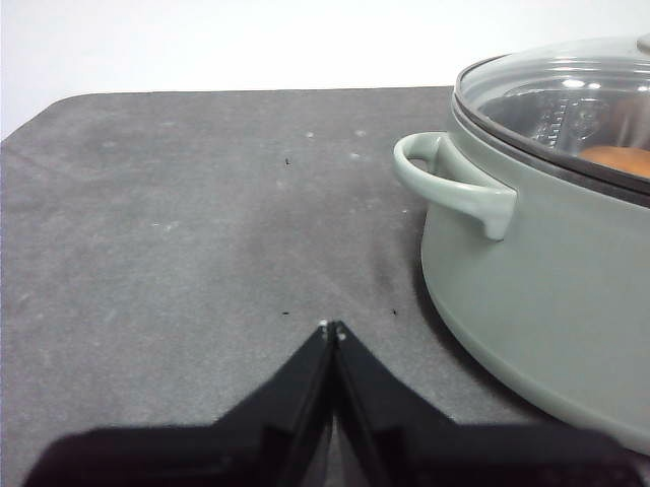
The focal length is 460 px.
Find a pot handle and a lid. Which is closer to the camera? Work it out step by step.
Pot handle: at (489, 200), depth: about 19.6 cm
Lid: at (570, 101), depth: about 31.3 cm
Comparison: 19.6 < 31.3
Closer to the camera: pot handle
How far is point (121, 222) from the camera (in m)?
0.394
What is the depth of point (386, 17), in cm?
69.0
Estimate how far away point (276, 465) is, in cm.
6.2
